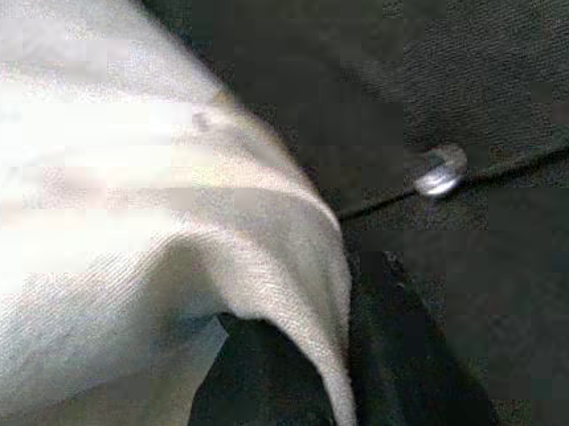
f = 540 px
quick q: the surface at column 484, row 46 under 6 centimeters from the cam? Format: JSON
=> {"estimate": false}
Which sits further from the lens, the surface at column 410, row 138 or the surface at column 266, row 347? Format: JSON
=> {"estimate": "surface at column 410, row 138"}
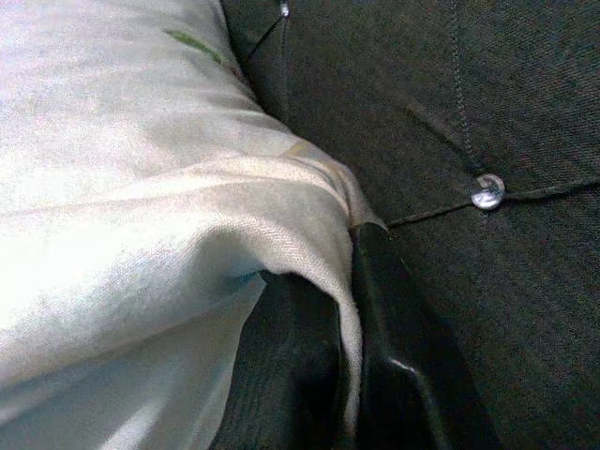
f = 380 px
quick q: the surface at column 110, row 385 under 6 centimeters from the cam? Format: JSON
=> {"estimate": false}
Which sits further from the lens, the surface at column 552, row 129 or the surface at column 119, row 305? Format: JSON
=> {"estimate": "surface at column 552, row 129"}
